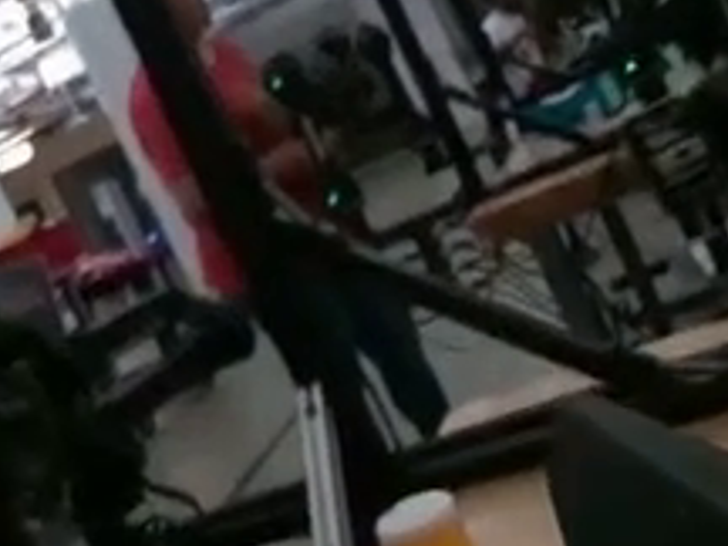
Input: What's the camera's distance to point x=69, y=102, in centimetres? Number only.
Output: 503.2
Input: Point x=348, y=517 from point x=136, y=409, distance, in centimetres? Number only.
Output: 29.7
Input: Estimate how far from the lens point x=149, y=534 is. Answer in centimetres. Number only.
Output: 93.7
